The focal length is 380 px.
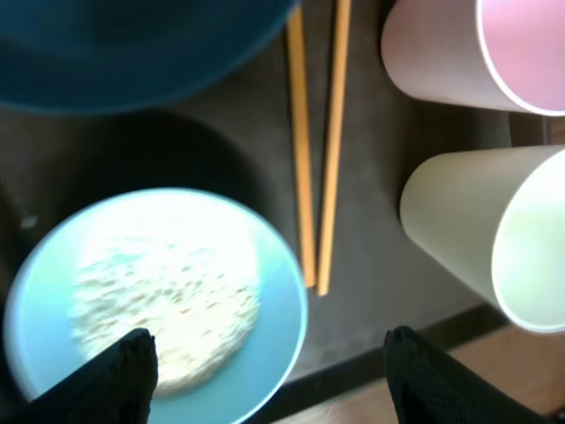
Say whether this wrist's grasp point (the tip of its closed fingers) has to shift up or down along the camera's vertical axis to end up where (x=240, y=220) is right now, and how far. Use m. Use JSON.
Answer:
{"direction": "up", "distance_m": 0.030}

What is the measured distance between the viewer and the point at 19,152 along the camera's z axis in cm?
17.2

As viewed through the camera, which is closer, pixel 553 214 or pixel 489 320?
pixel 553 214

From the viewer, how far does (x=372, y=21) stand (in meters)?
0.201

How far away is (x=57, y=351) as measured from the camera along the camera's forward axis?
164 mm

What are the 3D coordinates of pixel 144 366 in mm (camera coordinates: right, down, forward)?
(-34, 38, 92)

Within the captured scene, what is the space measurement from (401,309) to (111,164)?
19.3 cm

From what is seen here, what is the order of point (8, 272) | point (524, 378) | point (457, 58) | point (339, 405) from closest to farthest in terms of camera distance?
point (457, 58) < point (8, 272) < point (339, 405) < point (524, 378)

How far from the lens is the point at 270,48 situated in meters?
0.191

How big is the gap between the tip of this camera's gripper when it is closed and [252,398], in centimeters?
9.8

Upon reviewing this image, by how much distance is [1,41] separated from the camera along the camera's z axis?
0.497 ft

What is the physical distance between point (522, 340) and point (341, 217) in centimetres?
17.7

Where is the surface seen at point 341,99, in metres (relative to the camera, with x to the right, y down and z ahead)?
(0.031, -0.059, 0.201)

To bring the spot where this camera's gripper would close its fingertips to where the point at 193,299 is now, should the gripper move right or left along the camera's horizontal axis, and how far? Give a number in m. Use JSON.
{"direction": "left", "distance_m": 0.040}

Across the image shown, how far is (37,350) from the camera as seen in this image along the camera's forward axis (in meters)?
0.155

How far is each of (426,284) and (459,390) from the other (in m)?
0.195

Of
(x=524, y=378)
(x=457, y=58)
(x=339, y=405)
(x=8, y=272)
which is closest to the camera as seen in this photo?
(x=457, y=58)

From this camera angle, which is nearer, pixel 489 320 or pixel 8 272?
pixel 8 272

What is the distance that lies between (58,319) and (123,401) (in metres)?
0.112

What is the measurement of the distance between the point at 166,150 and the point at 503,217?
0.493ft

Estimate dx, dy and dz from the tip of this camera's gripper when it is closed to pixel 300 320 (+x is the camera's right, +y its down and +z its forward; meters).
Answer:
(0.013, 0.016, 0.079)

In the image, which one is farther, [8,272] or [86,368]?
[8,272]

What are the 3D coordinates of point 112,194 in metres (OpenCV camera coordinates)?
(-0.085, -0.009, 0.188)

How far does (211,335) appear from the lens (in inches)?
7.71

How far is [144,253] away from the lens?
0.594 ft

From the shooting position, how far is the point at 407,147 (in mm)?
223

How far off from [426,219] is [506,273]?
0.046 m
